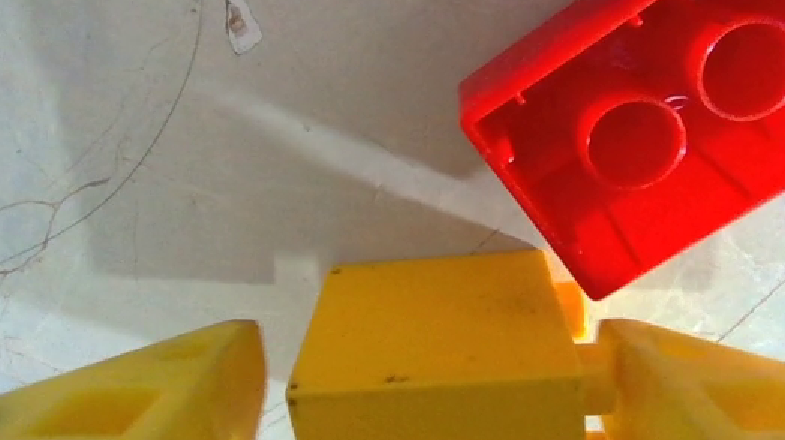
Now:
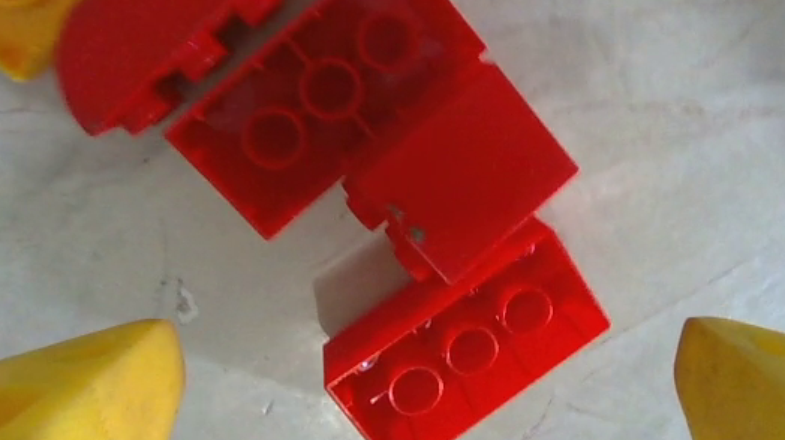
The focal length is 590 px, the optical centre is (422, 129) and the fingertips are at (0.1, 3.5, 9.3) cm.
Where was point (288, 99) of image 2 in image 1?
out of view
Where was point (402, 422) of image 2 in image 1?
[596, 211]
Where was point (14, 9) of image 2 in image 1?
out of view
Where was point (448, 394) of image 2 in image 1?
[689, 161]
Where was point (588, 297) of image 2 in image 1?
out of view
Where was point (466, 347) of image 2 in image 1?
[731, 75]
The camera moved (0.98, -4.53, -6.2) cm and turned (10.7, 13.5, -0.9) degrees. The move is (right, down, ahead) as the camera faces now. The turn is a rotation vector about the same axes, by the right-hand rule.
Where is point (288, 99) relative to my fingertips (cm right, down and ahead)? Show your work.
Same point in image 1: out of view, so can't triangulate
Depth ~ 12.6 cm
Right of the camera = (x - centre x) * depth / focal length = (288 - 422) * 12.6 / 590 = -2.9 cm
Down from the camera = (y - centre y) * depth / focal length = (99 - 129) * 12.6 / 590 = -0.6 cm
Offset = (right, down, depth) - fingertips = (-2.9, -0.6, 12.6) - (0.1, 3.5, 9.3) = (-3.0, -4.1, 3.3) cm
Between the fingers? no
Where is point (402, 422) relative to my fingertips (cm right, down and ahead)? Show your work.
Same point in image 1: (596, 211)
Lens distortion: small
Without the rotation = (596, 211) rotated by (-10.7, -13.5, 0.9) degrees = (454, 324)
Parallax in y = 324 - 422 = -98 px
Pixels from centre = 324 - 129 = 195 px
Depth = (focal length * move down - pixels from centre * move ahead) / parallax = (590 * (-4.53) - 195 * (-6.2)) / (-98) = (-2672.7 - (-1209)) / (-98) = -1463.7 / (-98) = 14.9 cm
Right of the camera = (x - centre x) * depth / focal length = (402 - 422) * 14.9 / 590 = -0.5 cm
Down from the camera = (y - centre y) * depth / focal length = (422 - 129) * 14.9 / 590 = 7.4 cm
Offset = (right, down, depth) - fingertips = (-0.5, 7.4, 14.9) - (0.1, 3.5, 9.3) = (-0.6, 3.9, 5.6) cm
Between the fingers? no
